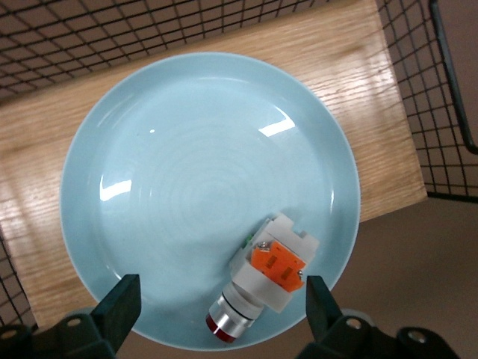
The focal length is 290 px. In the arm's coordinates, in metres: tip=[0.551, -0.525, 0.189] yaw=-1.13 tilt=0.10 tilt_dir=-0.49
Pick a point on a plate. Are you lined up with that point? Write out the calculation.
Plate: pixel (208, 143)
Going straight down, the gripper lands at: (222, 272)
Error right in the image ≈ -0.008 m
Error up in the image ≈ 0.087 m
Image right, in the arm's axes = (cos(yaw), sin(yaw)) = (cos(-1.13), sin(-1.13)) = (0.427, -0.904)
Image up, in the arm's axes = (-sin(yaw), cos(yaw)) = (0.904, 0.427)
Move = error right × image right + error up × image up = -0.008 × (0.427, -0.904) + 0.087 × (0.904, 0.427) = (0.075, 0.044) m
New position = tip + move = (0.551, -0.525) + (0.075, 0.044) = (0.626, -0.481) m
Length of the move = √(0.075² + 0.044²) = 0.087 m
Lined up (within 0.02 m)? 0.087 ≥ 0.02, so no
